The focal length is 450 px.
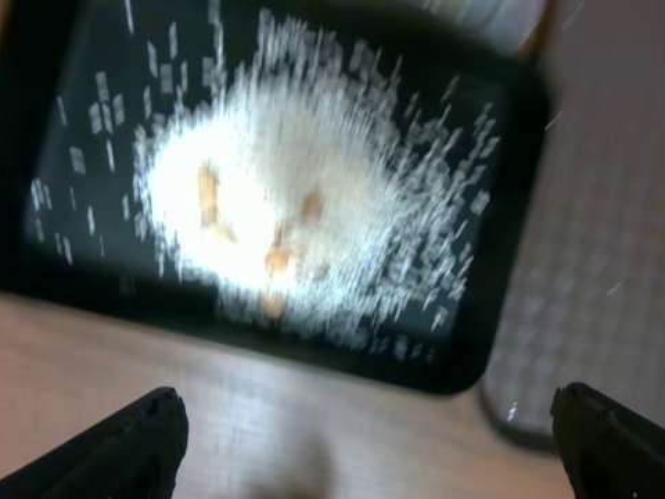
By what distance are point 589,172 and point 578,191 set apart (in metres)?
0.014

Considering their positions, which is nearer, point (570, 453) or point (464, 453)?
point (570, 453)

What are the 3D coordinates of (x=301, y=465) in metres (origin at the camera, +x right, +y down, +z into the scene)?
(-0.018, 0.128, 0.267)

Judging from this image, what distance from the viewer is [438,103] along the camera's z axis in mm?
266

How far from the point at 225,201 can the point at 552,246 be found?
0.652 feet

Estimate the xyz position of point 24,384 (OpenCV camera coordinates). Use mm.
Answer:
(-172, 76, 263)

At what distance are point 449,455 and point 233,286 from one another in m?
0.165

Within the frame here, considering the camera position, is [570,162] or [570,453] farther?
[570,162]

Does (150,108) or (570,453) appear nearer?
(570,453)

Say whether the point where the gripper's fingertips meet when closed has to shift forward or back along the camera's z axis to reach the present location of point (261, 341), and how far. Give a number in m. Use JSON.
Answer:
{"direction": "forward", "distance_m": 0.167}

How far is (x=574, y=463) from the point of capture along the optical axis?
8.5 centimetres

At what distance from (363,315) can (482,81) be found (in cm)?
15.4

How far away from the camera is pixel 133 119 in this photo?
261 mm

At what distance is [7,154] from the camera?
0.780 ft

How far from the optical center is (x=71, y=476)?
0.063m

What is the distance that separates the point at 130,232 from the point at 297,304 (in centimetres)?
10.2

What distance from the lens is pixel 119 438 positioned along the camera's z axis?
2.93 inches

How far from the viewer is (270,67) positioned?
26.3cm

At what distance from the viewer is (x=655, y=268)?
27.1 centimetres

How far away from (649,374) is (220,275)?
27.4 cm

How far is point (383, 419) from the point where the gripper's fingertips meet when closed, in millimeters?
188

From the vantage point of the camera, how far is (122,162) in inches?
10.26

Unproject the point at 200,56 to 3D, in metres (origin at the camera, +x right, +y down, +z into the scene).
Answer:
(-0.075, -0.110, 0.262)

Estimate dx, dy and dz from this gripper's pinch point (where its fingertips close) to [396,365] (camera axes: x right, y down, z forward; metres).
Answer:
(0.032, 0.035, 0.170)

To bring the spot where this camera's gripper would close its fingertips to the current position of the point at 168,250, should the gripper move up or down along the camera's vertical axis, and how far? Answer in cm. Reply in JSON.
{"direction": "up", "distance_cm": 3.4}
